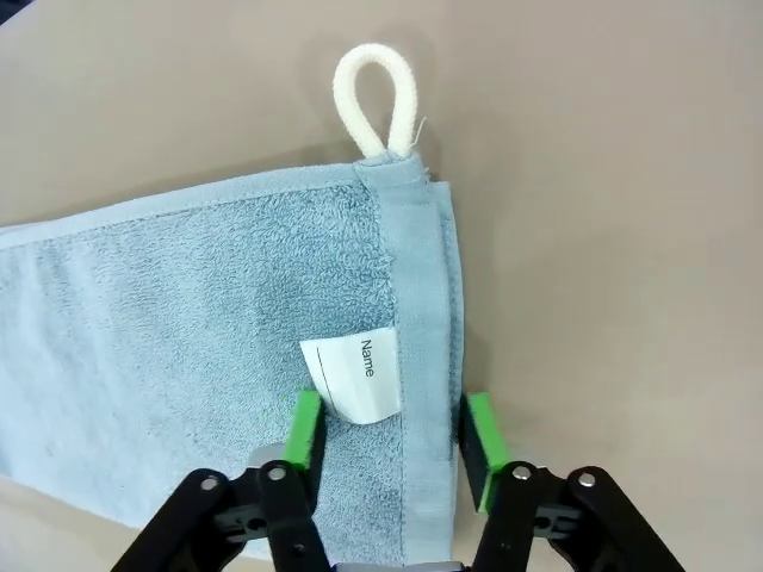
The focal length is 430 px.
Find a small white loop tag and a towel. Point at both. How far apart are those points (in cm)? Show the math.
Small white loop tag: at (353, 368), depth: about 13.2 cm
Towel: at (157, 315), depth: about 15.1 cm
Difference across the image: about 7.9 cm
Depth difference = 15.1 - 13.2 = 1.9 cm
Straight-line distance = sqrt(difference across the image^2 + depth difference^2) = sqrt(7.9^2 + 1.9^2) = 8.1 cm
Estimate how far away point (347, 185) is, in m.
0.127
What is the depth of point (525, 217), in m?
0.128
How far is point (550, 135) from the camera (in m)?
0.119
